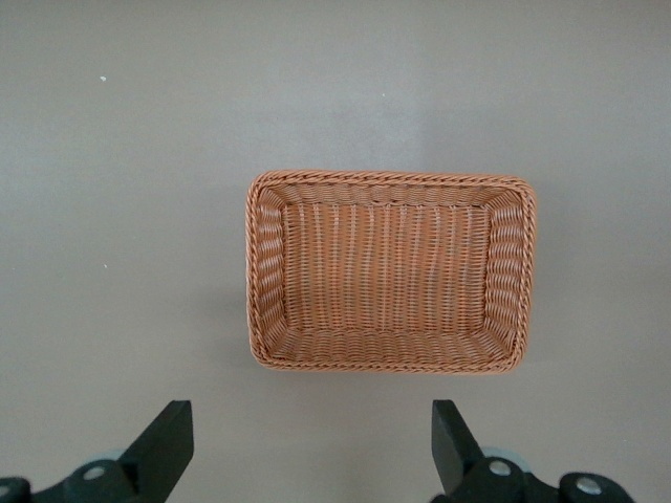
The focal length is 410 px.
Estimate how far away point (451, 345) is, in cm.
53.1
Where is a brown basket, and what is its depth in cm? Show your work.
Location: (388, 178)
Opposite edges: (246, 268), (532, 275)
Apparent span = √((532 − 246)² + (275 − 268)²) = 286 px
Physical span ≈ 34.0 cm
Depth = focal length × physical span / apparent span = 410 × 34.0 / 286 = 48.7 cm
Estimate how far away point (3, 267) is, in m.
0.547
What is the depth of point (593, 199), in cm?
53.2
